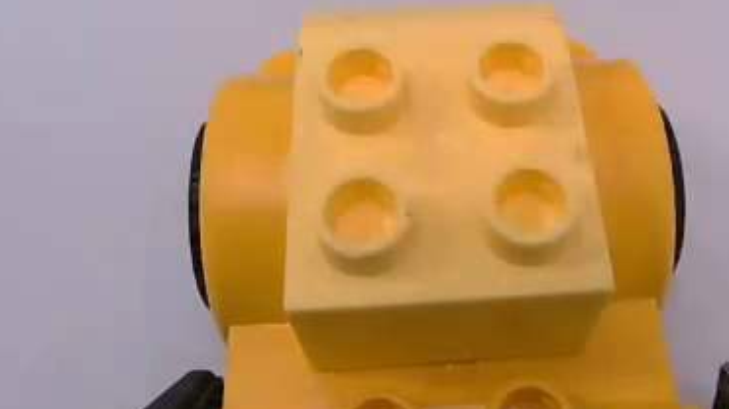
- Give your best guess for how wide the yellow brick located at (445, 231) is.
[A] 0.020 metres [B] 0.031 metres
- B
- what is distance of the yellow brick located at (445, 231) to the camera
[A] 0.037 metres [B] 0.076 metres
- B
